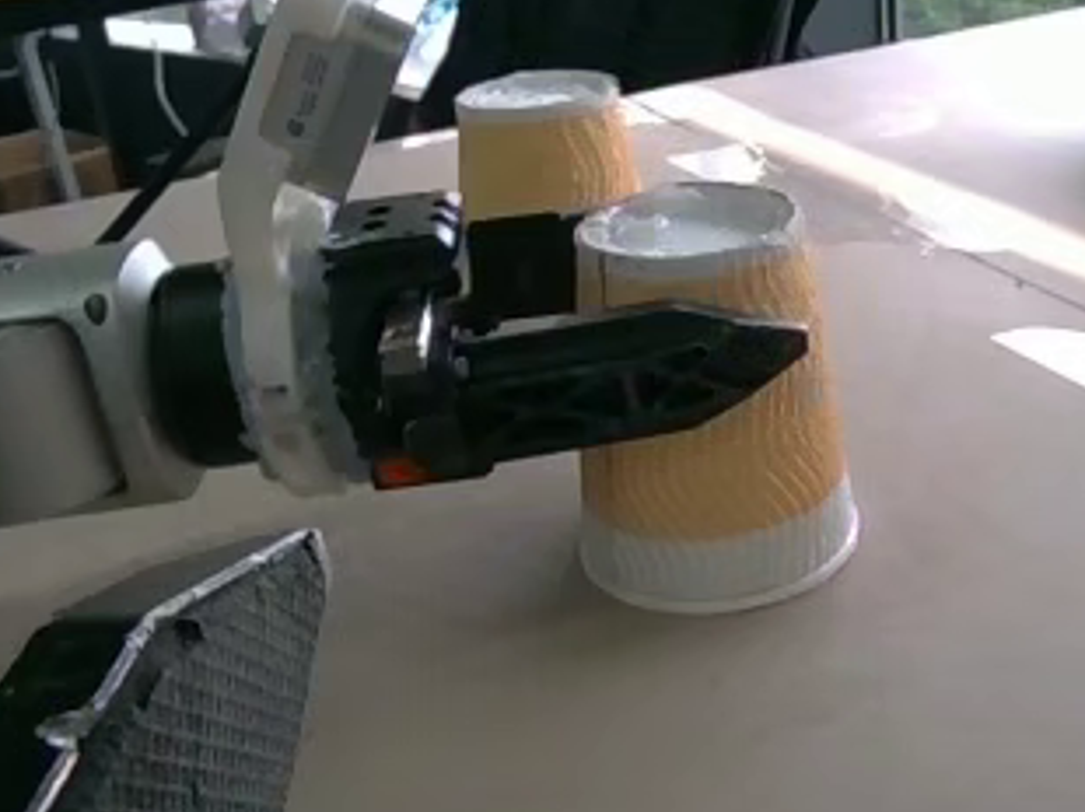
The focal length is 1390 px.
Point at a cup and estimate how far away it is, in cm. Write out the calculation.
Location: (544, 134)
Edges: (460, 151), (627, 133)
Size in pixels = √((627 - 460)² + (151 - 133)²) = 168 px
Physical size ≈ 5.5 cm
Depth = focal length × physical size / size in pixels = 1390 × 5.5 / 168 = 45.5 cm
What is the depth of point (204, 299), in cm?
30.3
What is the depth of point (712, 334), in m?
0.292
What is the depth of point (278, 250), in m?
0.283
